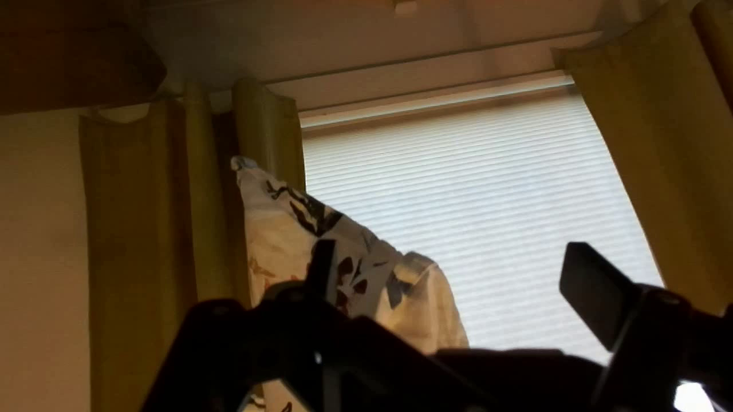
Prompt: please estimate depth for the spot at pixel 169,259
I need it in cm.
Response: 98.0

Prompt: Need depth of the spot at pixel 337,117 from the camera. I need it in cm.
Response: 127.0

Prompt: Estimate how far from the lens the spot at pixel 131,241 is. I need it in cm.
Response: 107.1

Prompt: Of the spot at pixel 587,81 and the spot at pixel 566,308, which sits deeper in the scene?
Response: spot at pixel 587,81

Prompt: How far does the spot at pixel 566,308 sit from the spot at pixel 75,206 in cm?
Response: 132.8

Prompt: What's the depth of the spot at pixel 75,206 in this frame in cm?
Response: 113.5

Prompt: Quick one: depth of the spot at pixel 64,137 in cm?
Response: 120.3

